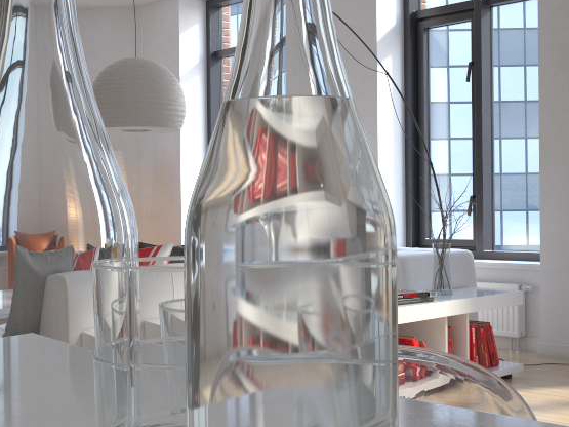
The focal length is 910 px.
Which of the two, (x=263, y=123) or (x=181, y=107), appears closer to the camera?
(x=263, y=123)

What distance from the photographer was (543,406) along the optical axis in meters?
4.54

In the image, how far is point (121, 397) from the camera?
0.91 ft

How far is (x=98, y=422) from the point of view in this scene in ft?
0.89

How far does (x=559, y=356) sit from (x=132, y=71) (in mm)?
3239

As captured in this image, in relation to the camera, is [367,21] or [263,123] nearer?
[263,123]

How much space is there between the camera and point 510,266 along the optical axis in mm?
6277

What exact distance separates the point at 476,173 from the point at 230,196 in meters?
6.66

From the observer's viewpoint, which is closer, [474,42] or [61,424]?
[61,424]

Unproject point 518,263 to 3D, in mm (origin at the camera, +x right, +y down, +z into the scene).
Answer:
(1565, 334, 6223)

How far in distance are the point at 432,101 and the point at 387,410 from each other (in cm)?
704

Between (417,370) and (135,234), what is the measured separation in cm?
70

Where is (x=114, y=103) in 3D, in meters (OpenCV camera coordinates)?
(-0.97, -0.63, 5.12)

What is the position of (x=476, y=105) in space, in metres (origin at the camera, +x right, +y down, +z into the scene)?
(1.39, -0.79, 6.75)

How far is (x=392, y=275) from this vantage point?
10.5 inches

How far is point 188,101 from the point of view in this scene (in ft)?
28.1

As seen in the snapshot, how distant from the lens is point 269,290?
0.25m

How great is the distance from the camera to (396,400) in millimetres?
270

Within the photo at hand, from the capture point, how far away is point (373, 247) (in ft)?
0.85

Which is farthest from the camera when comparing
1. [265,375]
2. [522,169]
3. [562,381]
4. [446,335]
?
[522,169]

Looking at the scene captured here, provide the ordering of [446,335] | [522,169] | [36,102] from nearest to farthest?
1. [36,102]
2. [446,335]
3. [522,169]

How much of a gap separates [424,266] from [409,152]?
2.05m
